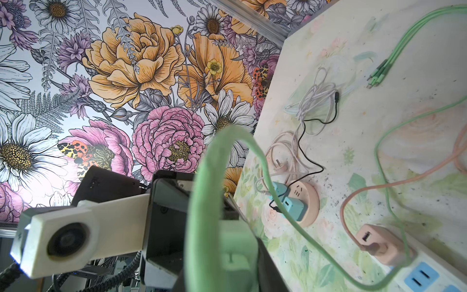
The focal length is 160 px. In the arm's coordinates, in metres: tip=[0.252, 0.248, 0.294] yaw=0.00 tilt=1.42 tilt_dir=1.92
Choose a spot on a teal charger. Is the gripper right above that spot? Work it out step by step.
Teal charger: pixel (288, 202)
Where the gripper would land: (452, 275)
Error right in the image ≈ -0.144 m
Error up in the image ≈ 0.133 m
Image right, in the arm's axes = (cos(yaw), sin(yaw)) = (cos(0.00), sin(0.00)) = (1.000, 0.000)
Image up, in the arm's axes = (-sin(yaw), cos(yaw)) = (0.000, 1.000)
Move = error right × image right + error up × image up = -0.144 × (1.000, 0.000) + 0.133 × (0.000, 1.000) = (-0.144, 0.133) m
New position = tip + move = (0.252, 0.248) + (-0.144, 0.133) = (0.108, 0.381) m
Distance to move = √((-0.144)² + 0.133²) = 0.196 m
Lined up (within 0.02 m)? 0.196 ≥ 0.02, so no
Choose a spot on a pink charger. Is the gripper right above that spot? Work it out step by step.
Pink charger: pixel (376, 240)
Where the gripper would land: (452, 275)
Error right in the image ≈ -0.020 m
Error up in the image ≈ 0.032 m
Image right, in the arm's axes = (cos(yaw), sin(yaw)) = (cos(0.00), sin(0.00)) = (1.000, 0.000)
Image up, in the arm's axes = (-sin(yaw), cos(yaw)) = (0.000, 1.000)
Move = error right × image right + error up × image up = -0.020 × (1.000, 0.000) + 0.032 × (0.000, 1.000) = (-0.020, 0.032) m
New position = tip + move = (0.252, 0.248) + (-0.020, 0.032) = (0.232, 0.280) m
Distance to move = √((-0.020)² + 0.032²) = 0.038 m
Lined up (within 0.02 m)? 0.038 ≥ 0.02, so no
